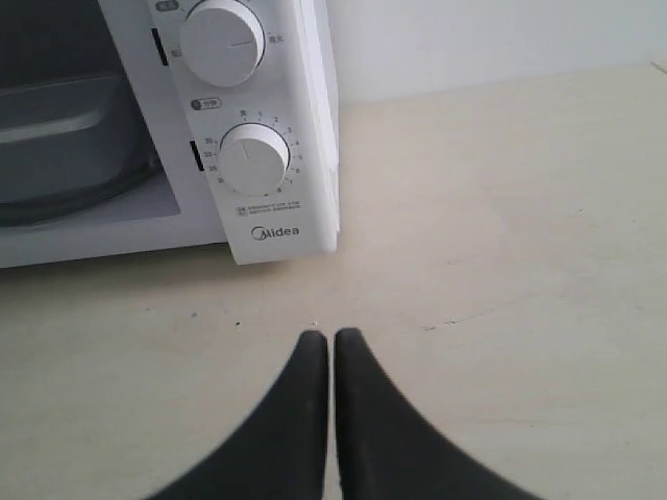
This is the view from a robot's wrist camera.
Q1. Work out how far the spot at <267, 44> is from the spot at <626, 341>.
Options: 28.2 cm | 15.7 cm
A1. 28.2 cm

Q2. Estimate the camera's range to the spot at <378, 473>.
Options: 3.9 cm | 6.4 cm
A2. 6.4 cm

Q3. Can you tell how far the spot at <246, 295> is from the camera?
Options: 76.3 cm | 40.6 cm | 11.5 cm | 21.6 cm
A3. 40.6 cm

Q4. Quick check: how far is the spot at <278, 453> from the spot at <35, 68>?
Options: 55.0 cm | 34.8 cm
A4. 55.0 cm

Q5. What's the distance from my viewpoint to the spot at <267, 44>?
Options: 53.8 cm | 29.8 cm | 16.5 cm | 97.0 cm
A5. 29.8 cm

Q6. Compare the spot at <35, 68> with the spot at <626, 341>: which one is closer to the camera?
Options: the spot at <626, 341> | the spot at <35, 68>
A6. the spot at <626, 341>

